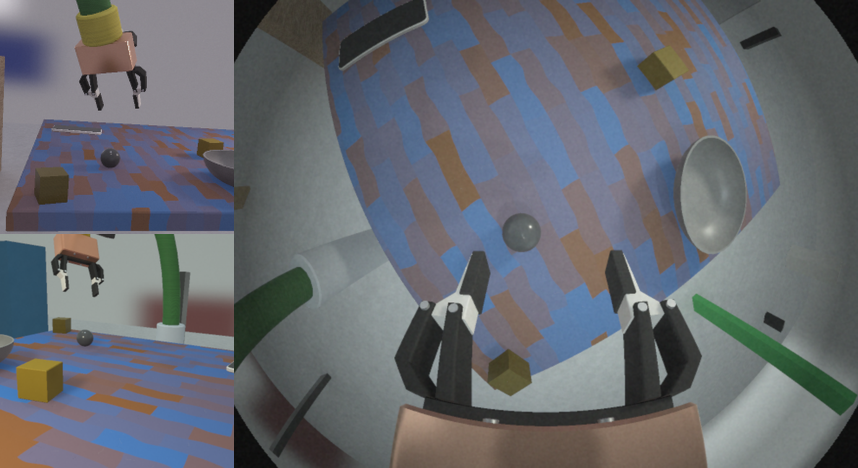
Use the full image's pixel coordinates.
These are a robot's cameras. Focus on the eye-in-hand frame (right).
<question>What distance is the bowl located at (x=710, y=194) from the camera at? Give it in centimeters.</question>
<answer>about 27.4cm</answer>
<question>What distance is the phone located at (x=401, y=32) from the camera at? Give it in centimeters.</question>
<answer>about 16.0cm</answer>
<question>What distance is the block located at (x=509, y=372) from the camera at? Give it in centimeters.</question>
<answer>about 23.0cm</answer>
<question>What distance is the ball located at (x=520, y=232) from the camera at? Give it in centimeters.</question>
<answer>about 20.3cm</answer>
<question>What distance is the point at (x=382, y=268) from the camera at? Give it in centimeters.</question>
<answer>about 90.5cm</answer>
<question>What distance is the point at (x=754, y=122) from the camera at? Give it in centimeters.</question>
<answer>about 27.6cm</answer>
